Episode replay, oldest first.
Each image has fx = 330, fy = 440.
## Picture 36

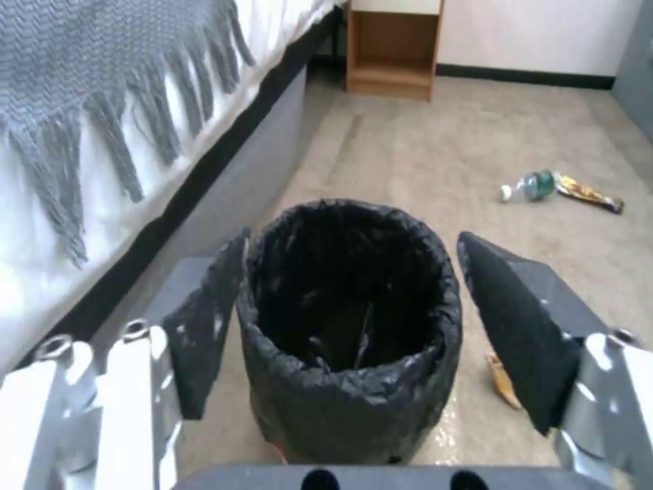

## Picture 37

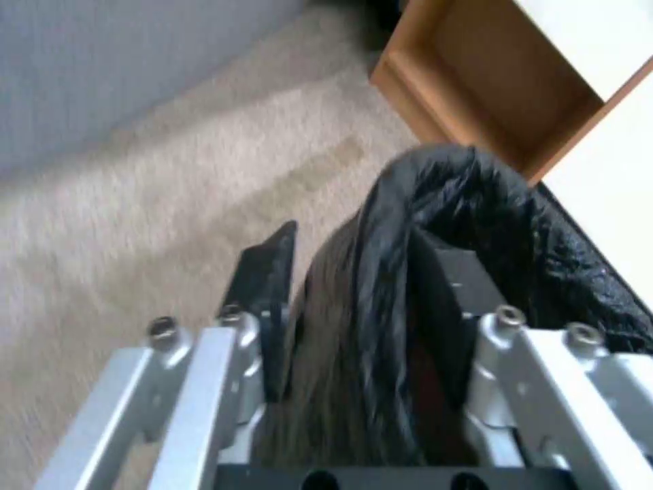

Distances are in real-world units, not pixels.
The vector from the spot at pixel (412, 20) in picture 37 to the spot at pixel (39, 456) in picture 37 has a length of 84.6 cm.
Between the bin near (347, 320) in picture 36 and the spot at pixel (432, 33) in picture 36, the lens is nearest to the bin near (347, 320) in picture 36.
